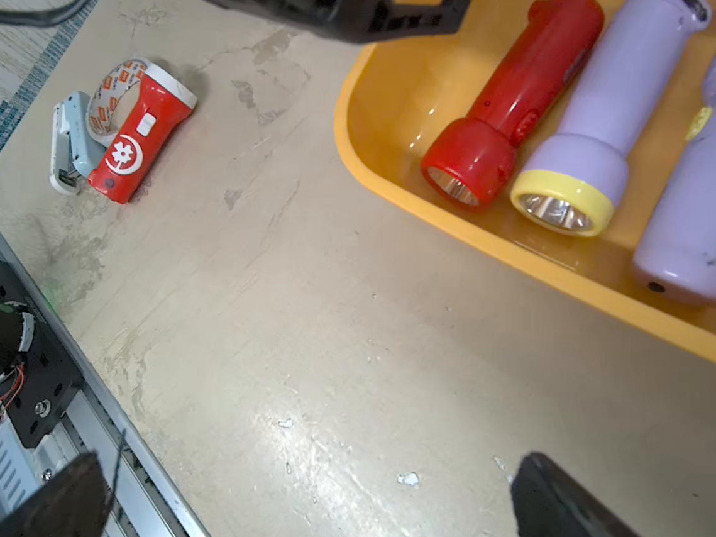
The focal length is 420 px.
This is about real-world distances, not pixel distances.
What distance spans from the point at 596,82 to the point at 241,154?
0.825ft

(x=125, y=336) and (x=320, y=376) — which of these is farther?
(x=125, y=336)

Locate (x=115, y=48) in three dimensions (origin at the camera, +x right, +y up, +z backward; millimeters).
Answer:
(-287, 243, -458)

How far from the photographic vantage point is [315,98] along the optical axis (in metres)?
0.337

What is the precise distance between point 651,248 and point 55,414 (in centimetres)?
42.7

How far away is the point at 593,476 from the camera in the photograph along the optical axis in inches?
8.65

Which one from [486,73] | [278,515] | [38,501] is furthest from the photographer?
[486,73]

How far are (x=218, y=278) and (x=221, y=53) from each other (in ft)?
0.706

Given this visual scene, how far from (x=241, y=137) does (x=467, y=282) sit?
220mm

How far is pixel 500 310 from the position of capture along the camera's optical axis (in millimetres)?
252

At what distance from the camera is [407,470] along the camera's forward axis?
0.246 m

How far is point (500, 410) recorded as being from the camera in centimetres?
23.9

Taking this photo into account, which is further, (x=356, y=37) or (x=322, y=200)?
(x=322, y=200)

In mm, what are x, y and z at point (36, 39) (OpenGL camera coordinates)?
(-445, 295, -522)

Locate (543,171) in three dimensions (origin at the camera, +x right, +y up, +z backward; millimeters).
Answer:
(92, 47, -224)

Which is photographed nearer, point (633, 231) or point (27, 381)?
point (633, 231)

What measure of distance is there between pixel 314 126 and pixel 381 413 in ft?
0.668

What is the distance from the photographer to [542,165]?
0.226 meters

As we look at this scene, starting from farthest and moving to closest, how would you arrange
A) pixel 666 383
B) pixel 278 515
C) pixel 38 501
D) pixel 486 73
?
1. pixel 486 73
2. pixel 278 515
3. pixel 666 383
4. pixel 38 501

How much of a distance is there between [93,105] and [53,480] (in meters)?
0.440

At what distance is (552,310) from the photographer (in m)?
0.243

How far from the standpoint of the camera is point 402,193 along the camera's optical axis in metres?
0.209

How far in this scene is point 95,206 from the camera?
0.397 m
